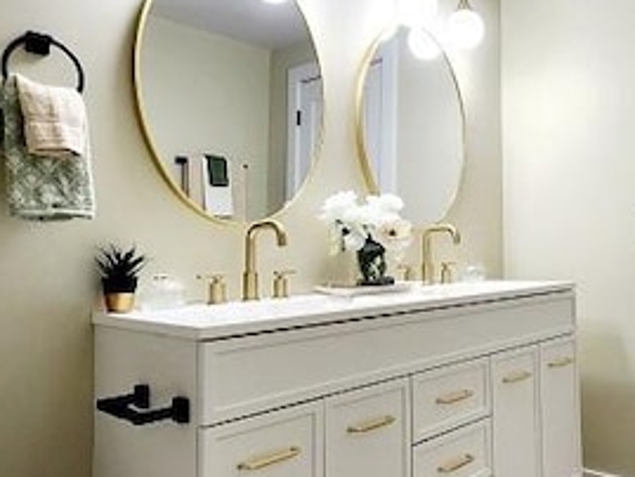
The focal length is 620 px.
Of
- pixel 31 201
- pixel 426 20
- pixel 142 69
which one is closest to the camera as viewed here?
pixel 31 201

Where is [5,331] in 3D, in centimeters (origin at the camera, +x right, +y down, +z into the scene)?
(-66, 20, 158)

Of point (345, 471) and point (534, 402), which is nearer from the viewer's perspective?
point (345, 471)

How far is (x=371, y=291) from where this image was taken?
195 cm

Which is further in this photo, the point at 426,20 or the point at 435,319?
the point at 426,20

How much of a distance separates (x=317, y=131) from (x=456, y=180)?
0.75m

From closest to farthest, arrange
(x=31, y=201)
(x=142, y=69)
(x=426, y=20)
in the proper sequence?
(x=31, y=201) < (x=142, y=69) < (x=426, y=20)

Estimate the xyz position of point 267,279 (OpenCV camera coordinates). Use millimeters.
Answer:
(-131, 123, 1993)

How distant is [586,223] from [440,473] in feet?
4.26

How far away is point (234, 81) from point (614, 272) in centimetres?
163

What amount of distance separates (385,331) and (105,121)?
0.89 meters

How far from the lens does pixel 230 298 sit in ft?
6.27

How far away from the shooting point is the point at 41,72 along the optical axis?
1628 millimetres

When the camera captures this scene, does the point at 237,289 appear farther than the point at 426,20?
No

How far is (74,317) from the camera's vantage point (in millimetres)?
1665

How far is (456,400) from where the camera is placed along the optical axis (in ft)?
5.81

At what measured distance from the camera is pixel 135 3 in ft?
5.83

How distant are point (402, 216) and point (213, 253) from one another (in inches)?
31.3

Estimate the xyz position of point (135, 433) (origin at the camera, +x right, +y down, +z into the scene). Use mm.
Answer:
(-383, 432, 1542)

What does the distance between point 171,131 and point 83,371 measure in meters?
0.65

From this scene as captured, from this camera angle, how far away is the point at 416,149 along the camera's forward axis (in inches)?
96.2

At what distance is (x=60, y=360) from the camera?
1.65 m

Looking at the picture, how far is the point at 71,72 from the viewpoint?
5.49ft
